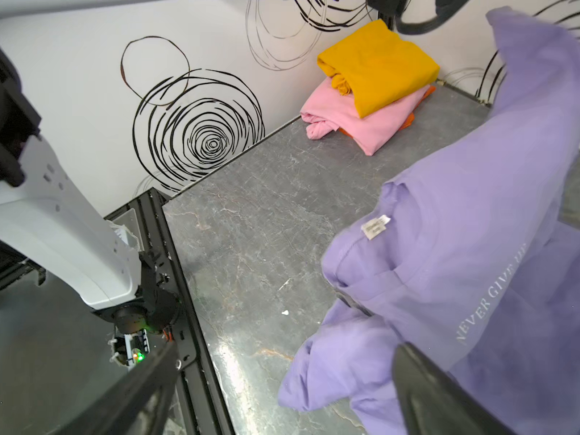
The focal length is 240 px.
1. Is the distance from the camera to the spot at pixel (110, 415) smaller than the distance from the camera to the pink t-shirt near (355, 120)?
yes
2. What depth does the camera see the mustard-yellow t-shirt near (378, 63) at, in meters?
0.488 m
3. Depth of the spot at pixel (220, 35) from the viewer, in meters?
0.486 m
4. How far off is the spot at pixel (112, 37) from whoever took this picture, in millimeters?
405 mm
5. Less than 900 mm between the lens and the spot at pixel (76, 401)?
yes
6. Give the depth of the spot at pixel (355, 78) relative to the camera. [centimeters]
48.0 cm
